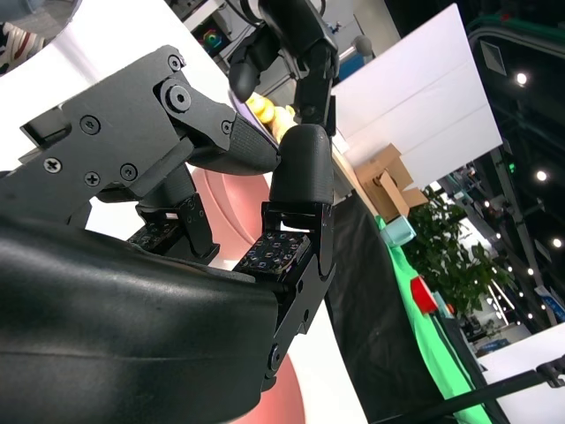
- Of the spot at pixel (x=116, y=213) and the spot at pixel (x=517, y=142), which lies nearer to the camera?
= spot at pixel (x=116, y=213)
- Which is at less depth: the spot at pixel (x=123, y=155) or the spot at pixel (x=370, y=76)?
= spot at pixel (x=123, y=155)
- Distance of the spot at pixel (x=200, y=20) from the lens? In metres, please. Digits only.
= 2.37
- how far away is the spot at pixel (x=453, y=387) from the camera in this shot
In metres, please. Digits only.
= 0.76
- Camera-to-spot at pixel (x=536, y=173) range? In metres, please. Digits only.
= 4.51
